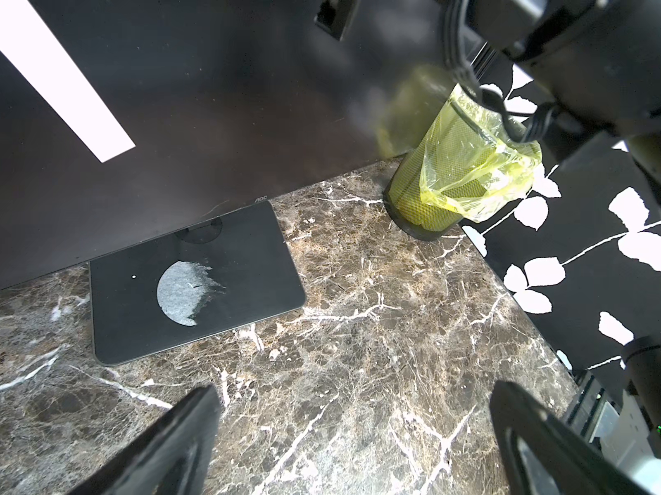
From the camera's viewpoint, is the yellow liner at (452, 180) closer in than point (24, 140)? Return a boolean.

False

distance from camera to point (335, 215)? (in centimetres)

I'd say 59.5 centimetres.

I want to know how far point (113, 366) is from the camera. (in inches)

I'd estimate 12.7 inches.

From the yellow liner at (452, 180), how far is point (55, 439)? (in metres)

That's roughly 0.604 metres.

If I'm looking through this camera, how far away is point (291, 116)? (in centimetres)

Somewhere near 23.5 centimetres.

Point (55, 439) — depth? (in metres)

Around 0.282 metres.

